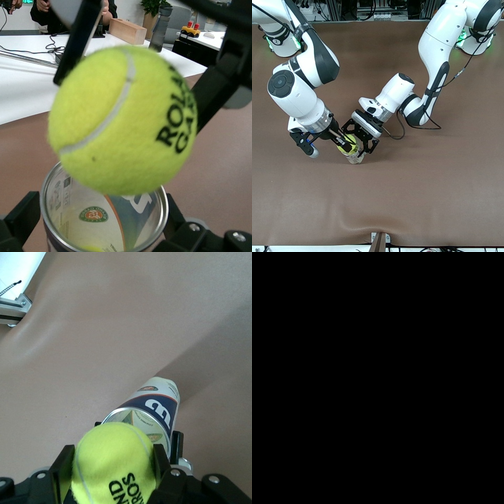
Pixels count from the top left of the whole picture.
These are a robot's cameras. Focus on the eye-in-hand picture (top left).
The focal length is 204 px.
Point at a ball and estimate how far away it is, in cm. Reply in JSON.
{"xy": [122, 117], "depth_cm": 7.9}
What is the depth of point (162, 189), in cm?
15.4
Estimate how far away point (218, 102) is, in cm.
12.6
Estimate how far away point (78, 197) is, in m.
0.182
